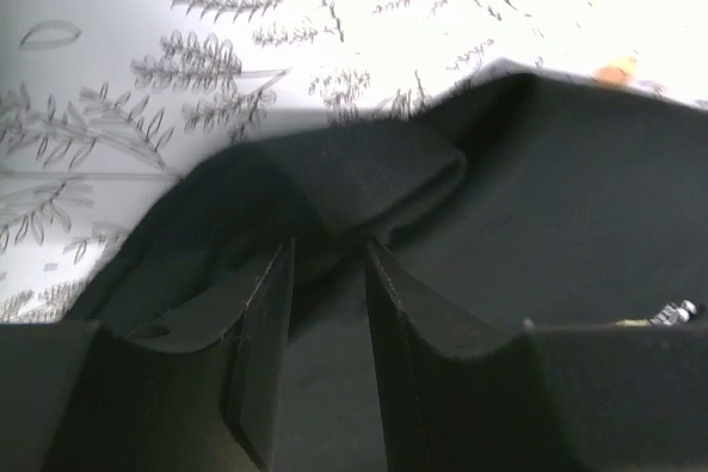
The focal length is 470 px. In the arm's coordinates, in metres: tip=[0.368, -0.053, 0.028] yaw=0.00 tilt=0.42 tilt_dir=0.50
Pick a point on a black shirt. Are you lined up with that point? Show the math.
Black shirt: pixel (351, 178)
Spot straight below the gripper: (325, 246)
Offset right in the image ≈ 0.011 m
Offset up in the image ≈ 0.021 m
Image right, in the arm's axes = (cos(yaw), sin(yaw)) = (cos(0.00), sin(0.00)) = (1.000, 0.000)
Image up, in the arm's axes = (-sin(yaw), cos(yaw)) = (0.000, 1.000)
Move = offset right · image right + offset up · image up = 0.011 · (1.000, 0.000) + 0.021 · (0.000, 1.000) = (0.011, 0.021) m
New position = tip + move = (0.368, -0.053) + (0.011, 0.021) = (0.379, -0.032) m
Length of the move = √(0.011² + 0.021²) = 0.024 m
Lined up (within 0.02 m)? 0.024 ≥ 0.02, so no
